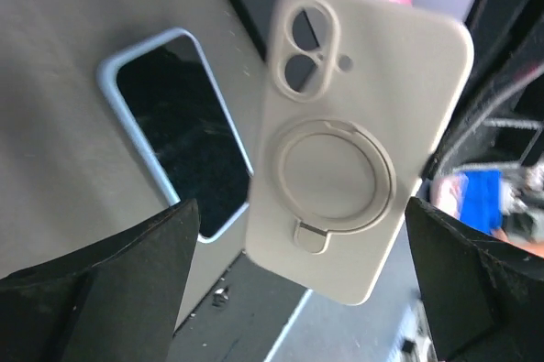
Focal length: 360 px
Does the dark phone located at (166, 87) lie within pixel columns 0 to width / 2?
Yes

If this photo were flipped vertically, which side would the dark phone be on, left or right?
Left

